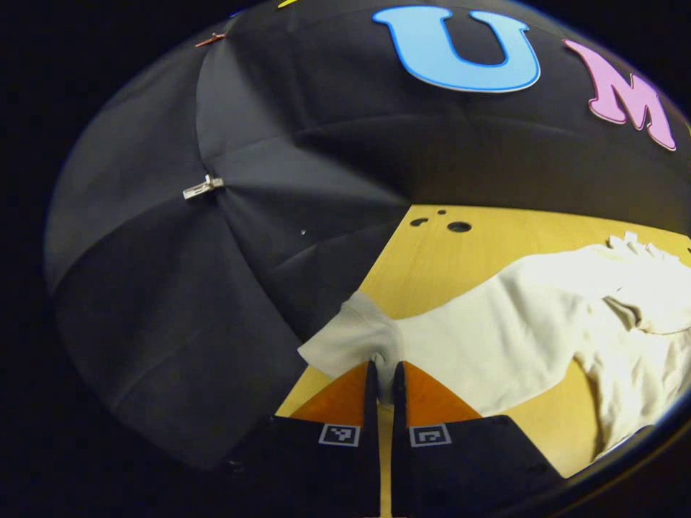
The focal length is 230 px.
Q1. How much distance separates the camera from the point at column 462, row 220 (centimetres)? A rough figure will do. Format: JSON
A1. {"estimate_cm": 49}

Q2. Along the viewing direction, how far away is the point at column 355, row 122 (centimetres)? A rough figure will do. Format: JSON
A2. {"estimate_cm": 43}

Q3. What's the distance to the point at column 252, row 347 from the camera position (centimetres)? A rough figure will do. Format: JSON
A3. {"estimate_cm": 52}

Q4. what is distance of the point at column 214, row 351 to the camera
Report lengths in centimetres. A rough figure will do. Format: JSON
A4. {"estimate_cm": 44}

Q5. Could you estimate how far the point at column 206, row 203 is from the camera (centimetres)? A rough figure will do. Format: JSON
A5. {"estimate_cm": 46}

Q6. Need the closer of the point at column 325, row 230 and the point at column 427, row 260 to the camera. Format: JSON
A6. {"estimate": "point at column 427, row 260"}

Q7. Checking: how far is the point at column 206, row 203 from the point at column 427, row 260 (centimetres)? A rough figure will do. Format: JSON
A7. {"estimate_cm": 50}

